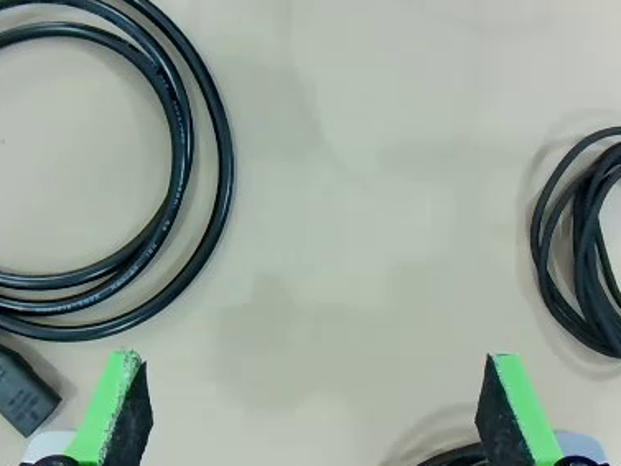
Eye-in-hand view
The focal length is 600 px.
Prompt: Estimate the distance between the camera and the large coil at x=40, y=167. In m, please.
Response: 0.239

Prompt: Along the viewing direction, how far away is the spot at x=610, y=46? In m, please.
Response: 0.303

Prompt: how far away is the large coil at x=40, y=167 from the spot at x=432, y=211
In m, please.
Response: 0.177

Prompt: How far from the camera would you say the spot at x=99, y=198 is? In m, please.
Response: 0.243

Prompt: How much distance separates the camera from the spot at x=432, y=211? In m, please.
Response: 0.272

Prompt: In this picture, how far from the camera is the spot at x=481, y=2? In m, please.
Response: 0.287

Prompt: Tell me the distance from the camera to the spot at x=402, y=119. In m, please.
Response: 0.273

